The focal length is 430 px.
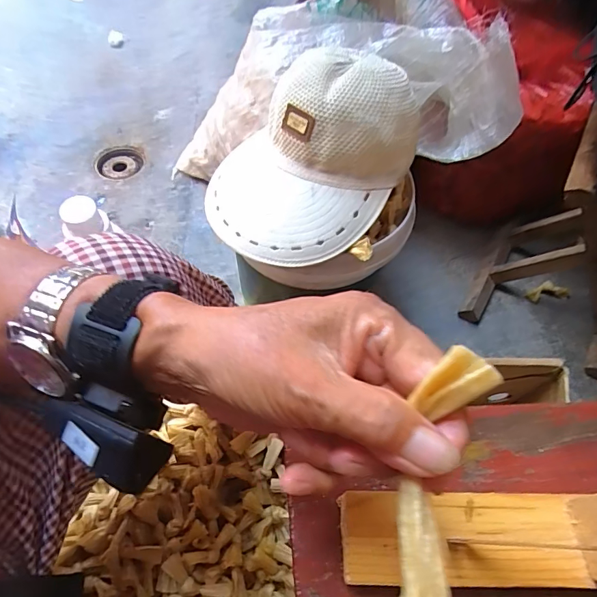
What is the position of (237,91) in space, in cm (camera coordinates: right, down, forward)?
(-11.2, -35.3, 78.9)

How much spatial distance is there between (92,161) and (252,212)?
2.406 ft

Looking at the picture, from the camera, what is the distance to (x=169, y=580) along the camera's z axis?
0.419 meters

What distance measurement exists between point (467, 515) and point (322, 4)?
85.9 centimetres

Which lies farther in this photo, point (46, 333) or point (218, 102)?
point (218, 102)

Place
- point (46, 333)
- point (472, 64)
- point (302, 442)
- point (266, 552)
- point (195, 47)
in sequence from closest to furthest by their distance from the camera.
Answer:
1. point (302, 442)
2. point (46, 333)
3. point (266, 552)
4. point (472, 64)
5. point (195, 47)

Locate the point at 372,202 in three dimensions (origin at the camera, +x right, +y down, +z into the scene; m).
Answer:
(0.085, -0.111, 0.542)

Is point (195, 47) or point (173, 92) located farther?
point (195, 47)

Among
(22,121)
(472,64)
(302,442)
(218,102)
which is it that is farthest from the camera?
(22,121)

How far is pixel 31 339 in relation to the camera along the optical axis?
19.5 centimetres

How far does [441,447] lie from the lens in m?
0.147

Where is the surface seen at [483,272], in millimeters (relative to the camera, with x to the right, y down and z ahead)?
(339, -41, 847)

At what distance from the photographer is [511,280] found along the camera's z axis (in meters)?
0.829

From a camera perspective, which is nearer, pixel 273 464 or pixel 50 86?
pixel 273 464

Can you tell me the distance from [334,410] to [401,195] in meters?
0.501

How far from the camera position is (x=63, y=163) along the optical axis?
1056 millimetres

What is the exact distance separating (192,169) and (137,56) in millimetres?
548

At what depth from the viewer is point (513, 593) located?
22.0 cm

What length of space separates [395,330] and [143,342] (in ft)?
0.350

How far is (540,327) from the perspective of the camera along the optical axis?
82.3cm

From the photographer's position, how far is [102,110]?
1.158 metres

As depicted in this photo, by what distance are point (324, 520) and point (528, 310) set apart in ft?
2.423

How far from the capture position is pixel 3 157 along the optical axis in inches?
40.22
